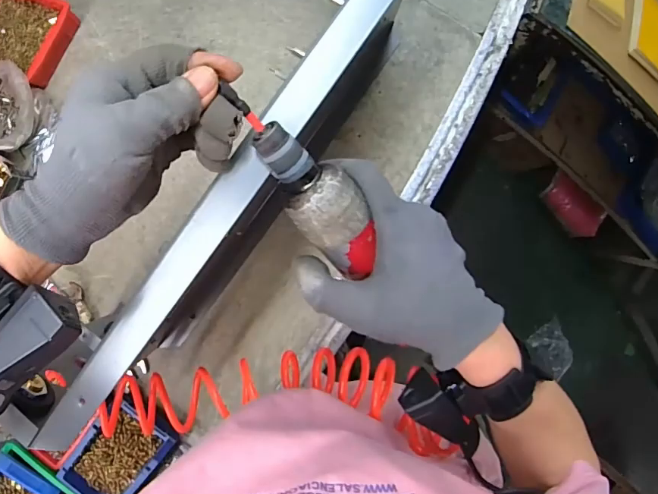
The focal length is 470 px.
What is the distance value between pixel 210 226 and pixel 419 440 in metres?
0.255

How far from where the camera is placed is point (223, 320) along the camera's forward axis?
0.579 metres

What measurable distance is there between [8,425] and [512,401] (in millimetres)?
349

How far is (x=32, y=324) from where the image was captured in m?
0.190

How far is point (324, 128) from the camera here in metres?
0.563

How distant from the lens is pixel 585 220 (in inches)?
48.50

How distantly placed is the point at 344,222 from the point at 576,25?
1.914 feet

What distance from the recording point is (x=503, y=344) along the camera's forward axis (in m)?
0.275

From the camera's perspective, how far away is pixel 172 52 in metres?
0.213

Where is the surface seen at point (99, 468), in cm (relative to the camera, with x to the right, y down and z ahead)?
(-29.4, 30.8, 52.6)

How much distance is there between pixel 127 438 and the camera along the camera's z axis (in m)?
0.538

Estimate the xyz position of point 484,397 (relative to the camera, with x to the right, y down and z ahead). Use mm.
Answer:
(109, 96, 290)

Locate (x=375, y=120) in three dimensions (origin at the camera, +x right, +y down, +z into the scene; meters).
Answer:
(0.064, -0.157, 0.577)

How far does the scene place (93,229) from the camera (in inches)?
8.42

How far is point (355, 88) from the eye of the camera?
1.860 feet
